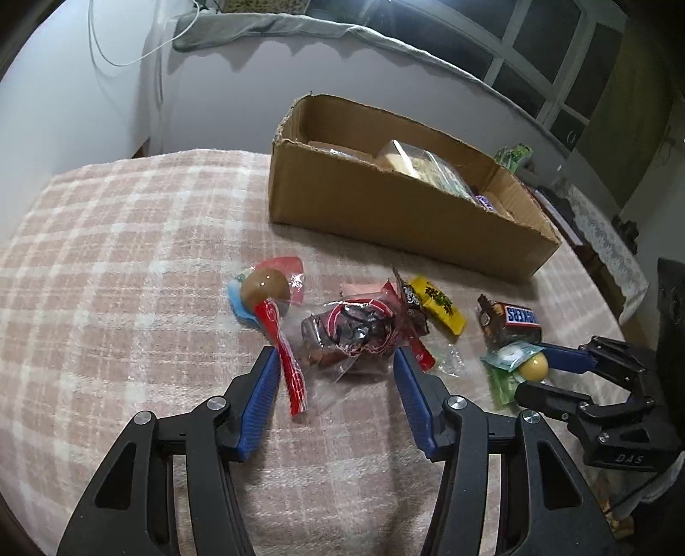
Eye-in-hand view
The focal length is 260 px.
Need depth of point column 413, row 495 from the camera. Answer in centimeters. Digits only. 9.2
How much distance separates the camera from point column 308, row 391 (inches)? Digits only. 4.6
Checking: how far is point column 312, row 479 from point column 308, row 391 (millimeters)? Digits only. 43
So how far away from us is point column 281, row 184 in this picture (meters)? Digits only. 0.155
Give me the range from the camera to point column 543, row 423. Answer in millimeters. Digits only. 57
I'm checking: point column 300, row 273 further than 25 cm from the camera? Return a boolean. False
